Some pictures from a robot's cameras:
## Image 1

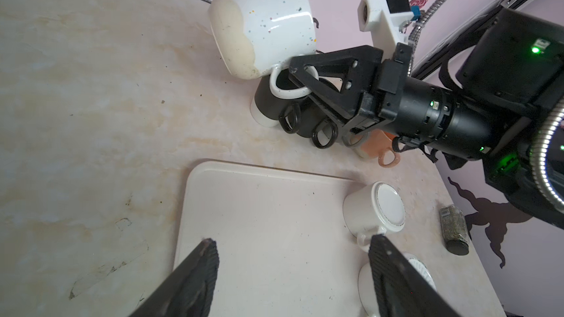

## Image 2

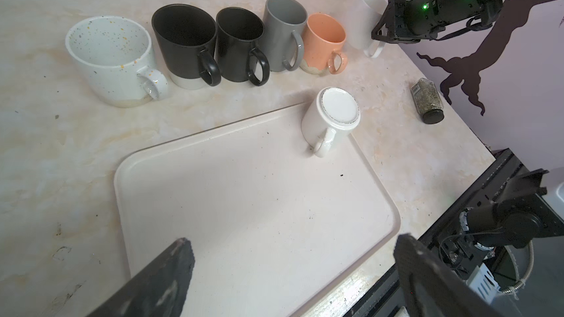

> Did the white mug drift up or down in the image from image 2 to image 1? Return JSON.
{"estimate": "down"}
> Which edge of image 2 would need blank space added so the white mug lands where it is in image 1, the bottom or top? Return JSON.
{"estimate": "top"}
